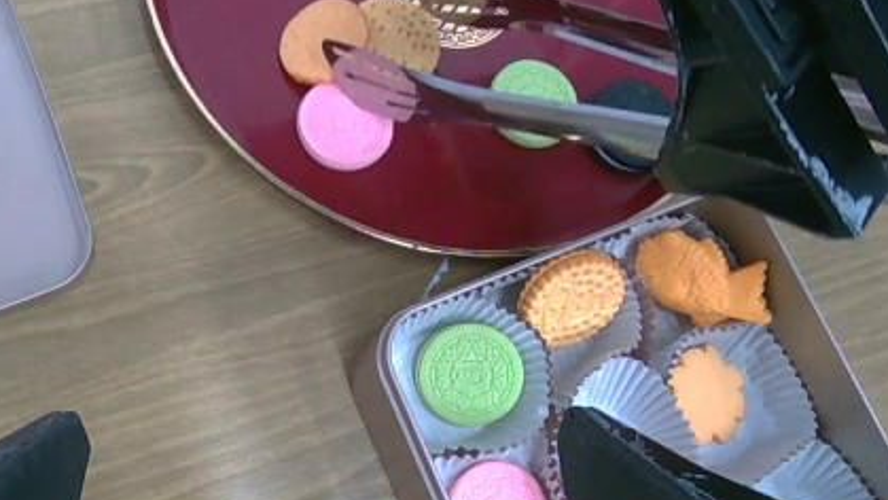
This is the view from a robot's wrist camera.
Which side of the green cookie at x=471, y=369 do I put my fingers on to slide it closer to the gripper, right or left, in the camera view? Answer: right
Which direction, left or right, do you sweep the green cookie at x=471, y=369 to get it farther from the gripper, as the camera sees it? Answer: right
